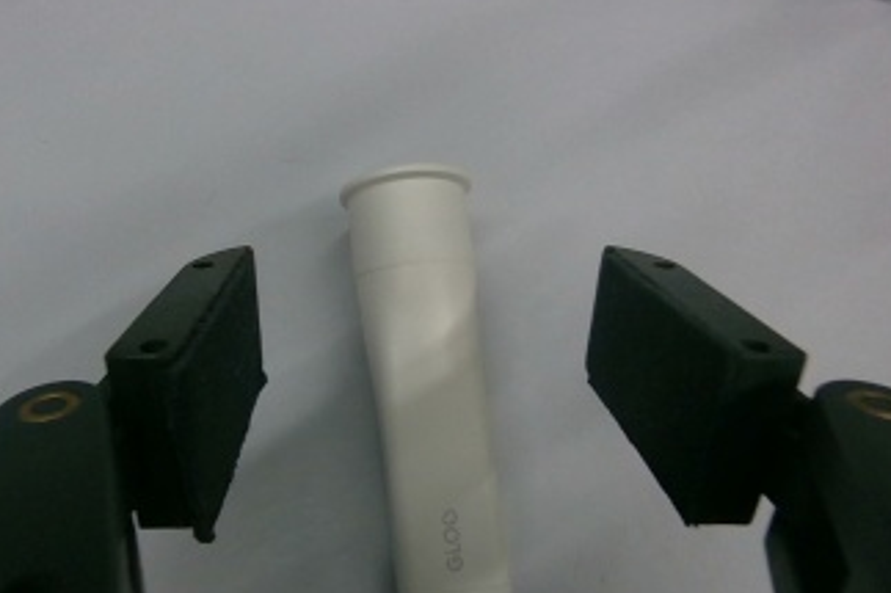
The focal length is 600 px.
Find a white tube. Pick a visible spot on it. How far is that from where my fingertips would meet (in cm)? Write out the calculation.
Where the fingertips would meet: at (412, 291), depth ≈ 10.8 cm
White tube: at (404, 202), depth ≈ 11.4 cm
Ahead = object depth − fingertip depth = 11.4 − 10.8 = 0.6 cm
Right of the fingertips ≈ -0.1 cm
Down from the fingertips ≈ -1.7 cm
Straight-line distance = √(ahead² + right² + down²) = √(0.6² + (-0.1)² + (-1.7)²) = 1.8 cm
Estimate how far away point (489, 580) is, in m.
0.106
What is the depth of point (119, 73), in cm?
14.2
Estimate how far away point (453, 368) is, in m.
0.112
